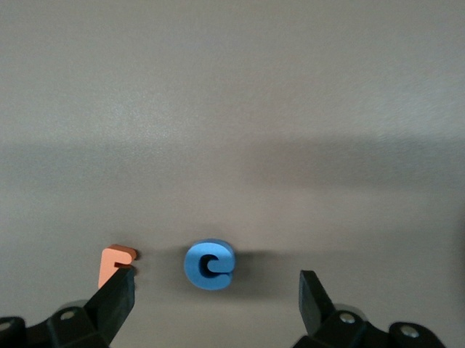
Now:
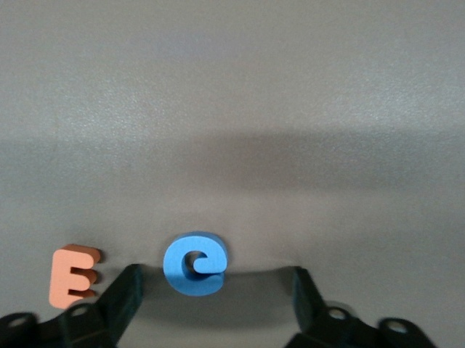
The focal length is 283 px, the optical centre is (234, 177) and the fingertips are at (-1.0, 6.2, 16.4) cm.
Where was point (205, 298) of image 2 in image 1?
[217, 290]
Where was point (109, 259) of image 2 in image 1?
[143, 257]
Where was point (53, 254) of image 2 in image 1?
[102, 251]
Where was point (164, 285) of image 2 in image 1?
[185, 278]
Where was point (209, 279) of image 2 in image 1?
[220, 276]
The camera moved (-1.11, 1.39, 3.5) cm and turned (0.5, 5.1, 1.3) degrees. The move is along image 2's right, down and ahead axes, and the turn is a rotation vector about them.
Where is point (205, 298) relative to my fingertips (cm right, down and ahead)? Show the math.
In image 1: (217, 290)
Lens distortion: small
Without the rotation = (217, 290) rotated by (-0.5, -5.1, -1.3) degrees = (194, 295)
Parallax in x = 194 − 205 = -11 px
Pixels from centre = 194 − 234 = -40 px
Depth = (focal length × move right − pixels from centre × move ahead) / parallax = (283 × (-1.11) − (-40) × 3.5) / (-11) = (-314.13 − (-140)) / (-11) = -174.13 / (-11) = 15.8 cm
Right of the camera = (x − centre x) × depth / focal length = (205 − 234) × 15.8 / 283 = -1.6 cm
Down from the camera = (y − centre y) × depth / focal length = (298 − 177) × 15.8 / 283 = 6.8 cm
From the fingertips = (right, down, depth) − fingertips = (-1.6, 6.8, 15.8) − (-1.0, 6.2, 16.4) = (-0.6, 0.6, -0.6) cm
Between the fingers? yes
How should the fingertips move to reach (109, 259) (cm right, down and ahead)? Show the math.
In image 1: (143, 257)
Lens distortion: small
Without the rotation = (143, 257) rotated by (-0.5, -5.1, -1.3) degrees = (116, 265)
Parallax in x = 116 − 109 = 7 px, too small to triangulate
Depth ≈ 14.7 cm
Right of the camera = (x − centre x) × depth / focal length = (109 − 234) × 14.7 / 283 = -6.5 cm
Down from the camera = (y − centre y) × depth / focal length = (259 − 177) × 14.7 / 283 = 4.3 cm
From the fingertips = (right, down, depth) − fingertips = (-6.5, 4.3, 14.7) − (-1.0, 6.2, 16.4) = (-5.5, -1.9, -1.7) cm
Between the fingers? no
